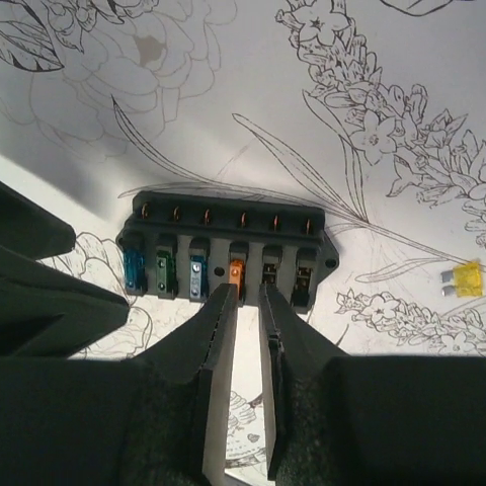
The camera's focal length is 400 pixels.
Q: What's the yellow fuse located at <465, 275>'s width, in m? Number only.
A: 0.018
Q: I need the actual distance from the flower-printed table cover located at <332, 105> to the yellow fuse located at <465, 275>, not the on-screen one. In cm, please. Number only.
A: 11.0
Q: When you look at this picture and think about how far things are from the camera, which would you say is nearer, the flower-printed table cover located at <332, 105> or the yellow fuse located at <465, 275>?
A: flower-printed table cover
